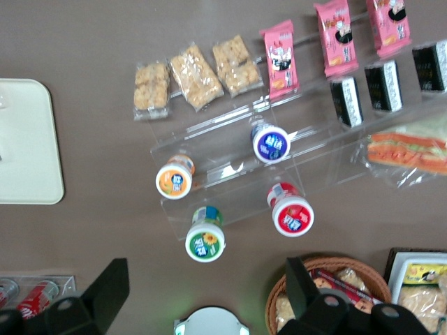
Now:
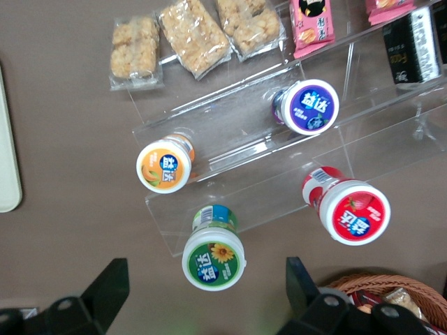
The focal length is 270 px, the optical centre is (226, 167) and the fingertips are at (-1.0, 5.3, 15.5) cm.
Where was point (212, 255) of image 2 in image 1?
[204, 240]
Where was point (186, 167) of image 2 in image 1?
[189, 182]
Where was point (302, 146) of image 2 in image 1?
[267, 168]
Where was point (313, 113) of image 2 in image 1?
[272, 149]
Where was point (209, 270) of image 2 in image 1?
[202, 249]
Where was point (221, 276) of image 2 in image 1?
[209, 253]
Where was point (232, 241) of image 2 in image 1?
[216, 231]
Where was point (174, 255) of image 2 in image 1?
[180, 239]
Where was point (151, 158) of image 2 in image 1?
[165, 176]
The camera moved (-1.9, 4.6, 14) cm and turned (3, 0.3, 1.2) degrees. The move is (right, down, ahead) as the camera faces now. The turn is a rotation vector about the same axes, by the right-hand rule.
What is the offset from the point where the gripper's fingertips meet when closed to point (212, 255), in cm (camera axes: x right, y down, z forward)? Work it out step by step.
Match in image 1: (204, 240)
Lens distortion: small
Without the rotation = (204, 240) rotated by (-3, -0.3, -1.2) degrees = (204, 256)
Shift in x = 204 − 212 = -8 px, too small to triangulate
Estimated depth ≈ 22.8 cm
Right of the camera = (x − centre x) × depth / focal length = (212 − 226) × 22.8 / 270 = -1.2 cm
Down from the camera = (y − centre y) × depth / focal length = (255 − 167) × 22.8 / 270 = 7.4 cm
From the fingertips = (right, down, depth) − fingertips = (-1.2, 7.4, 22.8) − (-1.0, 5.3, 15.5) = (-0.2, 2.1, 7.3) cm
Would the fingertips close on that exact spot? no
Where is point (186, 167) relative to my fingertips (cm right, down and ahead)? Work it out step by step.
Match in image 1: (189, 182)
Lens distortion: small
Without the rotation = (189, 182) rotated by (-3, -0.3, -1.2) degrees = (188, 197)
Shift in y = 197 − 167 = 30 px
Pixels from centre = 197 − 167 = 30 px
Depth = (focal length × move down − pixels from centre × move ahead) / shift = (270 × 4.6 − 30 × 14) / 30 = (1242 − 420) / 30 = 822 / 30 = 27.4 cm
Right of the camera = (x − centre x) × depth / focal length = (186 − 226) × 27.4 / 270 = -4.1 cm
Down from the camera = (y − centre y) × depth / focal length = (167 − 167) × 27.4 / 270 = 0.0 cm
From the fingertips = (right, down, depth) − fingertips = (-4.1, 0.0, 27.4) − (-1.0, 5.3, 15.5) = (-3.1, -5.3, 11.9) cm
Would the fingertips close on that exact spot? no
